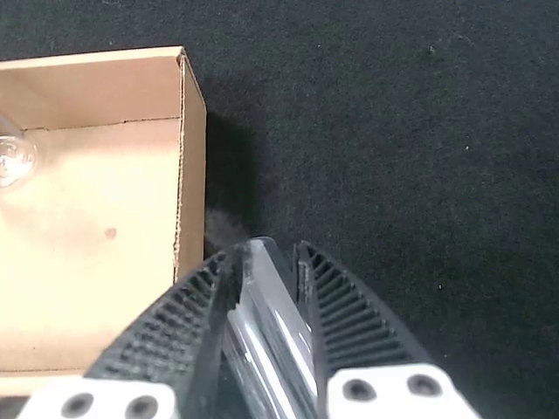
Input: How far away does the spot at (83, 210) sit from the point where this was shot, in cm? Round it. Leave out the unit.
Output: 22
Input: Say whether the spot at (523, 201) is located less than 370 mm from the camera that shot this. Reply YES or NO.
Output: YES
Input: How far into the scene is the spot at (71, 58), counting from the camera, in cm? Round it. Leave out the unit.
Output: 19
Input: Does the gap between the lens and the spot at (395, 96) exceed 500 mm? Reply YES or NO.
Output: NO
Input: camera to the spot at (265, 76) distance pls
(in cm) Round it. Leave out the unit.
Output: 24
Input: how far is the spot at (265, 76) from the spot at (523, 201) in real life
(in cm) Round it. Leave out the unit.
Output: 15
